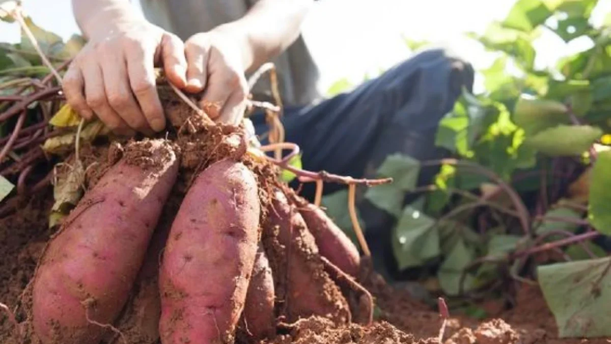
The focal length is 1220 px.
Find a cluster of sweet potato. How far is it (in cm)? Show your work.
Location: (201, 255)
Edge pixels: (42, 258), (355, 248)
Apparent size = √((355 − 42)² + (258 − 248)²) = 313 px
True size ≈ 23.9 cm
Distance from the camera = focal length × true size / apparent size = 1220 × 23.9 / 313 = 93.2 cm
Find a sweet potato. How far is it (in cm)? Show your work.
Location: (102, 246)
Edge pixels: (49, 342), (162, 140)
Apparent size = √((162 − 49)² + (342 − 140)²) = 231 px
True size ≈ 17.5 cm
Distance from the camera = focal length × true size / apparent size = 1220 × 17.5 / 231 = 92.4 cm
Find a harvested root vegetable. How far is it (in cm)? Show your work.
Location: (300, 267)
Edge pixels: (274, 195), (338, 323)
Apparent size = √((338 − 274)² + (323 − 195)²) = 143 px
True size ≈ 12.0 cm
Distance from the camera = focal length × true size / apparent size = 1220 × 12.0 / 143 = 102.4 cm
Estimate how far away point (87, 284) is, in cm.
90.8
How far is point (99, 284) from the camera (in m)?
0.91
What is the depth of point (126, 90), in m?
0.97
